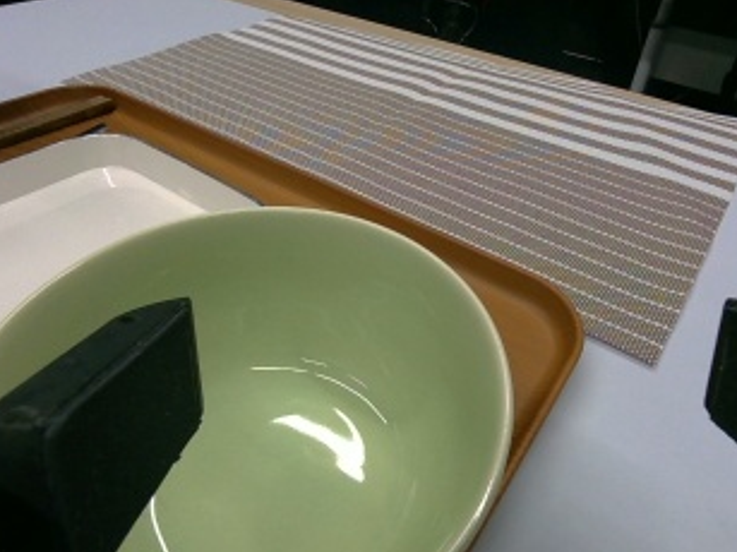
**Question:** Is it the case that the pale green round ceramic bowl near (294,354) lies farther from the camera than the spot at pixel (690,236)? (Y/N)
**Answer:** N

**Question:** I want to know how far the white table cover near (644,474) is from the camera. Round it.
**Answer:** 17cm

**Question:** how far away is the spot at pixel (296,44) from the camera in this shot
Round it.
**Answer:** 48cm

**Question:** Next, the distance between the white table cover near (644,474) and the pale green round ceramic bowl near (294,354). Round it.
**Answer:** 13cm

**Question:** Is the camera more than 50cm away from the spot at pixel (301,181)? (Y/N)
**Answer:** N

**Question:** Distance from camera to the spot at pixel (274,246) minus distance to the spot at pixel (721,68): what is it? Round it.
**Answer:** -120cm

